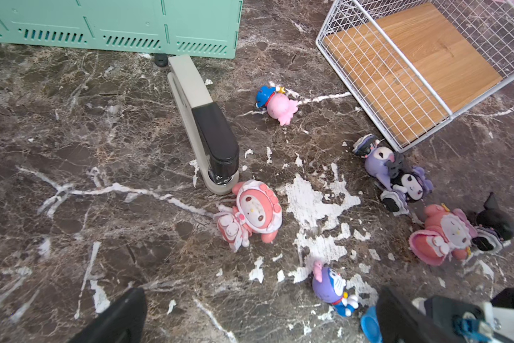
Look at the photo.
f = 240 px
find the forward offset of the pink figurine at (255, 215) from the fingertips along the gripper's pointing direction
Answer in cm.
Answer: 11.0 centimetres.
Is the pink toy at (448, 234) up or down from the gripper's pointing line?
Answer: Down.
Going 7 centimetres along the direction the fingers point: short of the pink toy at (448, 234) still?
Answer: Yes.
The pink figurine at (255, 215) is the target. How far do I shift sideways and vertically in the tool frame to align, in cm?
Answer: Left: 0.5 centimetres, down: 4.9 centimetres.
